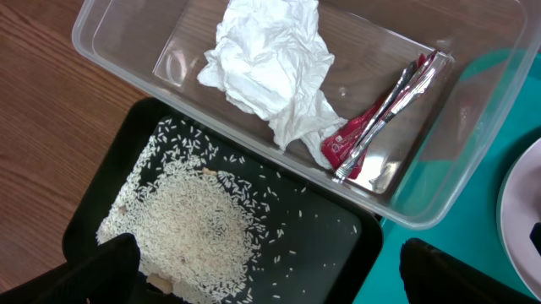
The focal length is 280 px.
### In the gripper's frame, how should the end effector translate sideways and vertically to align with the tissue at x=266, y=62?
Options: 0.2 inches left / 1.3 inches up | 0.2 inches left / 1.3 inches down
0.2 inches left / 1.3 inches up

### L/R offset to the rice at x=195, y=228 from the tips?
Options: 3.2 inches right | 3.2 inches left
3.2 inches left

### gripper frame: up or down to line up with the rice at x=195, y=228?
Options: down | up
down

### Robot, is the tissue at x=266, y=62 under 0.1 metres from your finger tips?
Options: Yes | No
No

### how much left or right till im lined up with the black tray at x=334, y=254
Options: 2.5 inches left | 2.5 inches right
2.5 inches right

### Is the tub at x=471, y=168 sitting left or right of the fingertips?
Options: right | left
right

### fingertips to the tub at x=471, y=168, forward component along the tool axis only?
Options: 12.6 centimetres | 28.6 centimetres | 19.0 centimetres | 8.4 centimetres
8.4 centimetres

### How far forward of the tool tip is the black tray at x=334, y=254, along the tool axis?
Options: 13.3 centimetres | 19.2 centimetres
13.3 centimetres

